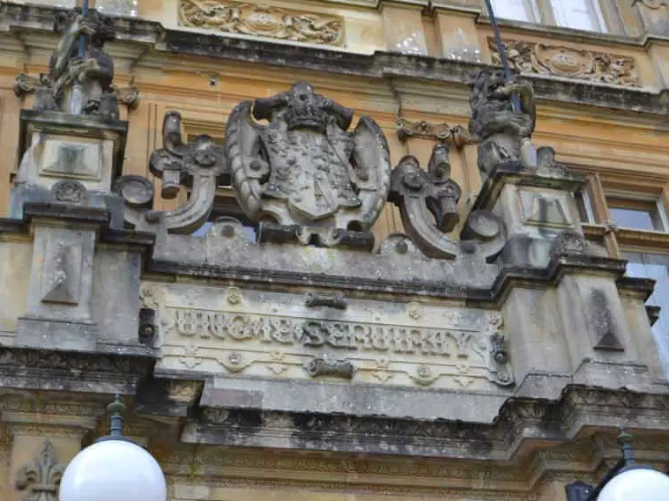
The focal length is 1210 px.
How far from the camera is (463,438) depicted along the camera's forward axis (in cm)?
774

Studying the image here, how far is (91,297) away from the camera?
7684 millimetres

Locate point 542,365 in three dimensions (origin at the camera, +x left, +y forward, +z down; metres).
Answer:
(-1.41, 8.23, 0.78)

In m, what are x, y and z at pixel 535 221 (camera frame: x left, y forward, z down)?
(-1.51, 9.18, -0.22)

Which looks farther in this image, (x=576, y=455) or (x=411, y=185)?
(x=411, y=185)

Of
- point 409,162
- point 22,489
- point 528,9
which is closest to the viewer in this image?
point 22,489

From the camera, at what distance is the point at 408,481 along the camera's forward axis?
7.70m

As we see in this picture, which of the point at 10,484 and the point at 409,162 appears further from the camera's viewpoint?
the point at 409,162

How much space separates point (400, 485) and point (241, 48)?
6.22m

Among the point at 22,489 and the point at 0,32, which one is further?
the point at 0,32

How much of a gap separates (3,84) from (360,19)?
400cm

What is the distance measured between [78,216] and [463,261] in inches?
114

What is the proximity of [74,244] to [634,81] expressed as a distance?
8267 mm

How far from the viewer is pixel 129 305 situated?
25.8ft

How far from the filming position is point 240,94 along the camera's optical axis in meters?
12.5

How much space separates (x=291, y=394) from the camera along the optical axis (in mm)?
7928

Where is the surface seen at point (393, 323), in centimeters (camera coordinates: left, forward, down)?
(-41, 851, 51)

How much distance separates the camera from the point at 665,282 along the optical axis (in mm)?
12739

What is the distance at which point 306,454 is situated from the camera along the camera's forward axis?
24.6 feet

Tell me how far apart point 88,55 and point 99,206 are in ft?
5.44

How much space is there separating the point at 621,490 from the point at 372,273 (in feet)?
11.5

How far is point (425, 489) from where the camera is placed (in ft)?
25.3

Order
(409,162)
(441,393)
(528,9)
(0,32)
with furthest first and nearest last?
1. (528,9)
2. (0,32)
3. (409,162)
4. (441,393)
